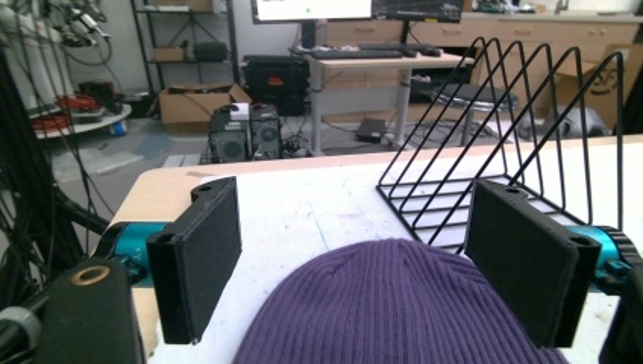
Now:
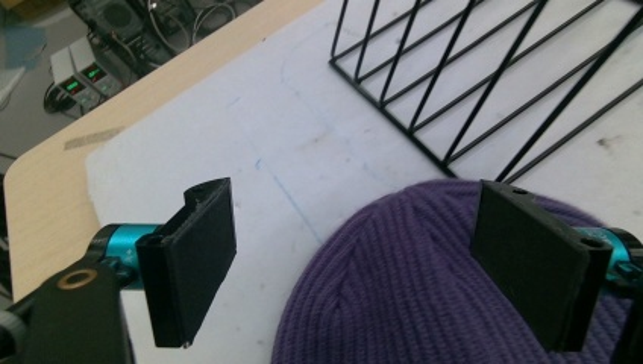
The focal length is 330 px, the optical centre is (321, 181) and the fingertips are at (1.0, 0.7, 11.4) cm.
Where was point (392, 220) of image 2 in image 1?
[383, 248]
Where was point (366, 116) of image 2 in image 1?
[387, 215]
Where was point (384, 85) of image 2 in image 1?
[400, 205]
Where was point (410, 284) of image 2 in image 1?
[383, 284]
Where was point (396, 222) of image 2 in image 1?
[386, 249]
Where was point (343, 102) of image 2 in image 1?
[377, 205]
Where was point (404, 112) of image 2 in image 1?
[410, 220]
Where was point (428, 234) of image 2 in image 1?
[403, 259]
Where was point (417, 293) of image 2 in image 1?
[387, 291]
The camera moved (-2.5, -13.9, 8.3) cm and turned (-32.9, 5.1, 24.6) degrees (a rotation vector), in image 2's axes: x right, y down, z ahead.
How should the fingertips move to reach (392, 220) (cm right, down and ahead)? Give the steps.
Same point in image 1: (383, 248)
Lens distortion: small
With the camera's turn undone = (383, 248) rotated by (32.9, -5.1, -24.6) degrees = (337, 29)
Disparity in y = 29 - 220 = -191 px
Pixels from centre = 29 - 181 = -152 px
Depth = (focal length × move down - pixels from centre × move ahead) / disparity = (330 × (-13.9) - (-152) × 8.3) / (-191) = (-4587 - (-1261.6)) / (-191) = -3325.4 / (-191) = 17.4 cm
Right of the camera = (x - centre x) × depth / focal length = (392 - 321) × 17.4 / 330 = 3.7 cm
Down from the camera = (y - centre y) × depth / focal length = (220 - 181) × 17.4 / 330 = 2.1 cm
From the fingertips = (right, down, depth) - fingertips = (3.7, 2.1, 17.4) - (1.0, 0.7, 11.4) = (2.7, 1.4, 6.0) cm
Would the fingertips close on that exact spot? no
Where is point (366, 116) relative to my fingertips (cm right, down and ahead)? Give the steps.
Same point in image 1: (387, 215)
Lens distortion: small
With the camera's turn undone = (387, 215) rotated by (32.9, -5.1, -24.6) degrees = (328, -10)
Disparity in y = -10 - 116 = -126 px
Pixels from centre = -10 - 181 = -191 px
Depth = (focal length × move down - pixels from centre × move ahead) / disparity = (330 × (-13.9) - (-191) × 8.3) / (-126) = (-4587 - (-1585.3)) / (-126) = -3001.7 / (-126) = 23.8 cm
Right of the camera = (x - centre x) × depth / focal length = (366 - 321) × 23.8 / 330 = 3.2 cm
Down from the camera = (y - centre y) × depth / focal length = (116 - 181) × 23.8 / 330 = -4.7 cm
From the fingertips = (right, down, depth) - fingertips = (3.2, -4.7, 23.8) - (1.0, 0.7, 11.4) = (2.2, -5.4, 12.4) cm
Would the fingertips close on that exact spot? no
